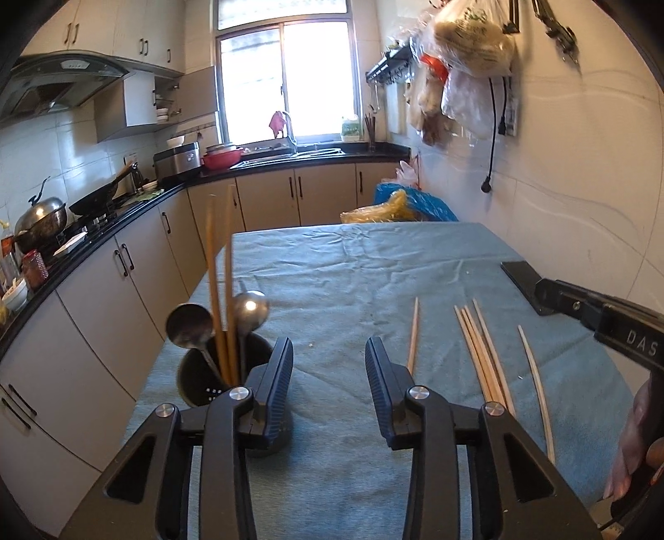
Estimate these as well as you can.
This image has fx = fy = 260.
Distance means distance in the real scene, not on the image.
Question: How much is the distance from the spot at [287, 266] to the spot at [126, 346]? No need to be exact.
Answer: About 90 cm.

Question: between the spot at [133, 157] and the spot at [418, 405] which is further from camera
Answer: The spot at [133, 157].

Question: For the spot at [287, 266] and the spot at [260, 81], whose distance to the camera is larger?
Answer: The spot at [260, 81].

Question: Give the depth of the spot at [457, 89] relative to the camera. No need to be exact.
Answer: About 56 cm.

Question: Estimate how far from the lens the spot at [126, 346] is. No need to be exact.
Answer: About 80 cm.

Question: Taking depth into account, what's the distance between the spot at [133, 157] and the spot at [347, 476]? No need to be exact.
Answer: About 223 cm.

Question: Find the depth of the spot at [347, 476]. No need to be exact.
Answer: About 17 cm.

